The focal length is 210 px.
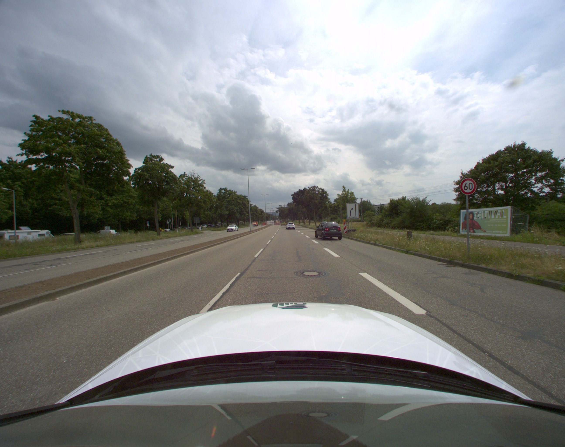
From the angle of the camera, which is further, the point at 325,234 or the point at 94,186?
the point at 94,186

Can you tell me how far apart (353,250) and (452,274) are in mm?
5558

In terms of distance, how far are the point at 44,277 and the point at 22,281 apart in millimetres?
446

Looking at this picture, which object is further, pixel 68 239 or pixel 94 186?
pixel 68 239

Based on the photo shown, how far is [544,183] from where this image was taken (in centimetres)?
2547

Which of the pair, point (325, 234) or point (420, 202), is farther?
point (420, 202)

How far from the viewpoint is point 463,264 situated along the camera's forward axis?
7220 millimetres

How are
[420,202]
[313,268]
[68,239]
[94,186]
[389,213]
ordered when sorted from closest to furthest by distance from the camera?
[313,268]
[94,186]
[68,239]
[420,202]
[389,213]

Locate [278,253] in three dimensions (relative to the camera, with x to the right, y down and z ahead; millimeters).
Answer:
(-385, 1570, 10639)

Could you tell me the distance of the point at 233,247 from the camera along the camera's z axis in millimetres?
13812

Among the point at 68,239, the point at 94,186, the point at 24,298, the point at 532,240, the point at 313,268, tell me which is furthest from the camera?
the point at 68,239

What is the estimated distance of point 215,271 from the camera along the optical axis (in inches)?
276

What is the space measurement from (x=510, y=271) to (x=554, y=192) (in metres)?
32.7

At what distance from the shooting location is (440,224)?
109 feet

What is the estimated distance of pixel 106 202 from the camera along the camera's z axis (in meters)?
44.7

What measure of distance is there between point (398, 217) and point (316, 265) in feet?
134

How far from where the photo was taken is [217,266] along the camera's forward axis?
7.68m

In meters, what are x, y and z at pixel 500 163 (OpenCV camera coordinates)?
(27.81, -7.53, 27.52)

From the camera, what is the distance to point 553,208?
46.3m

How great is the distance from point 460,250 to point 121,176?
90.9 feet

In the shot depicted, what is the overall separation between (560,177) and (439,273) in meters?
35.2

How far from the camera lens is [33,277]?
23.3 feet

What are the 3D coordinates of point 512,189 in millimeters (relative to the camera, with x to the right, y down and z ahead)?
(27505, -3979, 25747)
